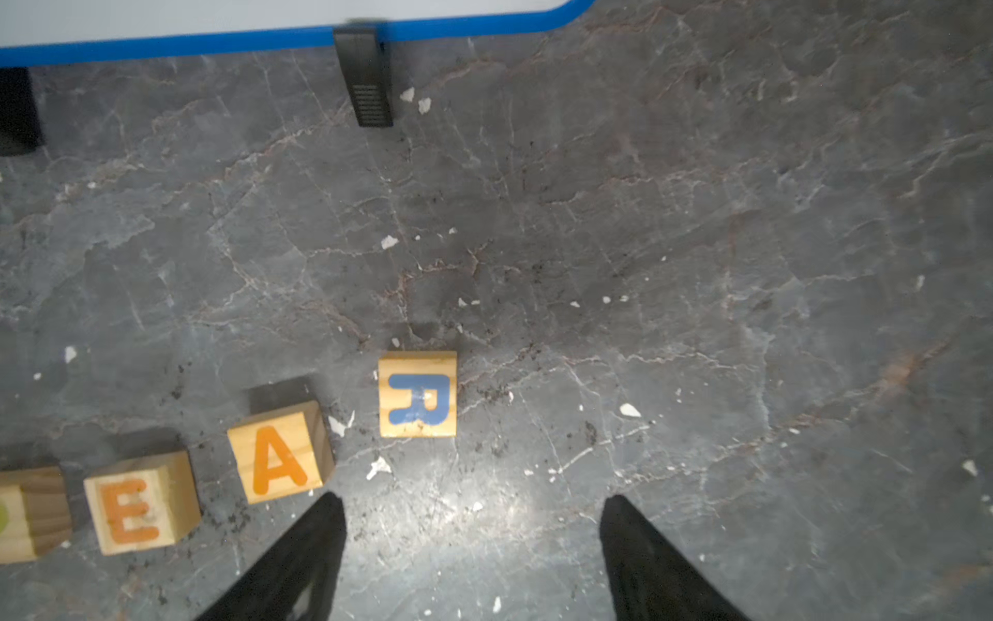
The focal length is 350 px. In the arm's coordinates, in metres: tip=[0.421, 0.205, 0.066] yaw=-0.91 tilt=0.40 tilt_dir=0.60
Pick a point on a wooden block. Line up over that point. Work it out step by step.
Wooden block: pixel (143, 492)
Where the gripper would land: (477, 428)
Offset right in the image ≈ -0.130 m
Offset up in the image ≈ -0.018 m
Image right, in the arm's axes = (cos(yaw), sin(yaw)) = (cos(-0.91), sin(-0.91)) = (0.614, -0.790)
Image up, in the arm's axes = (-sin(yaw), cos(yaw)) = (0.790, 0.614)
Move = offset right · image right + offset up · image up = -0.130 · (0.614, -0.790) + (-0.018) · (0.790, 0.614) = (-0.094, 0.092) m
New position = tip + move = (0.421, 0.205) + (-0.094, 0.092) = (0.327, 0.297) m
Distance to move = √((-0.094)² + 0.092²) = 0.132 m
Lined up already (within 0.02 m)? 0.132 ≥ 0.02, so no
